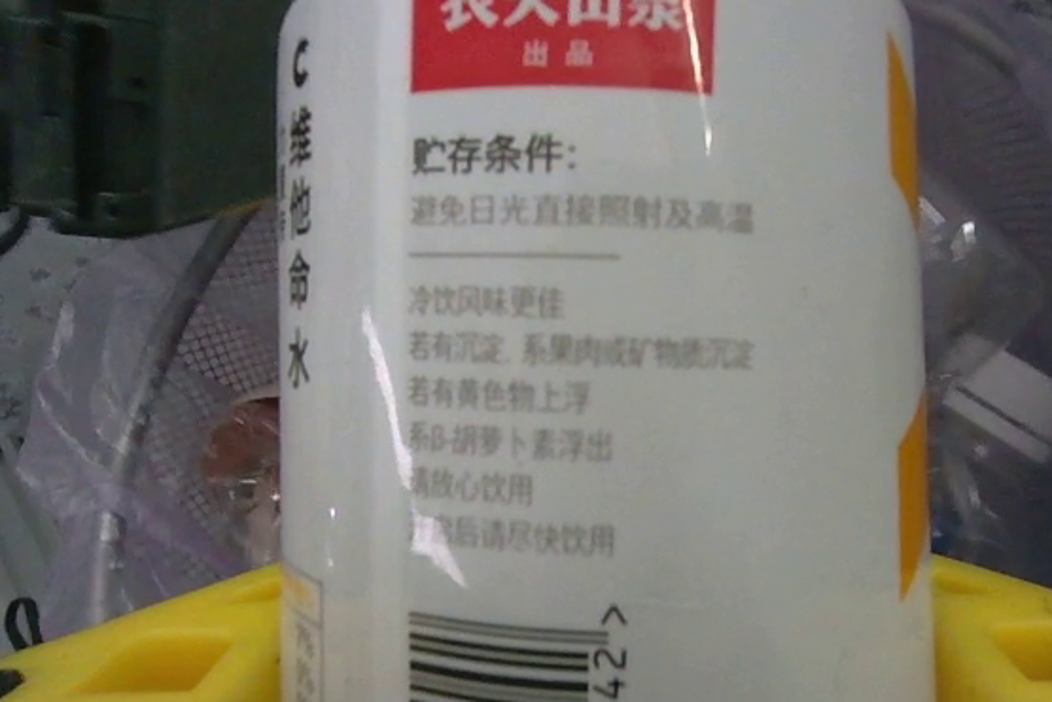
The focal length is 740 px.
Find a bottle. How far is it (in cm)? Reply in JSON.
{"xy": [606, 477], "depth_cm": 5.5}
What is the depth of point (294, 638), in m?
0.067
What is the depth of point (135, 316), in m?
0.225
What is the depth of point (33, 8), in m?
0.156
